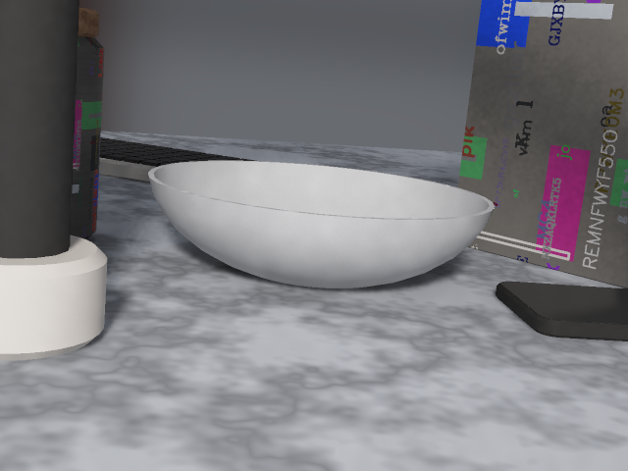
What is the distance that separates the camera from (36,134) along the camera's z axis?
30.5 centimetres

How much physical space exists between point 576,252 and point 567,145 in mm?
66

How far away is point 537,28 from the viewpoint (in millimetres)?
541

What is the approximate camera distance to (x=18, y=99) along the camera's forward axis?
0.30m

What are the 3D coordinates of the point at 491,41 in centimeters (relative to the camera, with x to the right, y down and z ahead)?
(11.6, -12.7, 56.5)

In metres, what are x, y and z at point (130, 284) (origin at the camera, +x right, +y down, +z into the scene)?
(-0.090, 0.024, 0.422)

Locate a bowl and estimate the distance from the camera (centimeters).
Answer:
(313,235), 39.1 centimeters

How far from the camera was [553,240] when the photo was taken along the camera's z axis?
0.54 m

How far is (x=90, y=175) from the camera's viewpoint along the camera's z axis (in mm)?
482

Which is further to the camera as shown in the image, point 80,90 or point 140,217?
point 140,217

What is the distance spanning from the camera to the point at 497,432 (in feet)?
0.94

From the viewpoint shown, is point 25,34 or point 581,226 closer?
point 25,34

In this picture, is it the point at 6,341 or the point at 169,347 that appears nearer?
the point at 6,341

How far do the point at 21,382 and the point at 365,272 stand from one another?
0.18 m

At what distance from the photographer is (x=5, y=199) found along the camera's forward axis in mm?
306

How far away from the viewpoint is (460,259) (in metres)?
0.55

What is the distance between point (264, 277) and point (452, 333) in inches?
4.10

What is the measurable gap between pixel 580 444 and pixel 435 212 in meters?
0.26
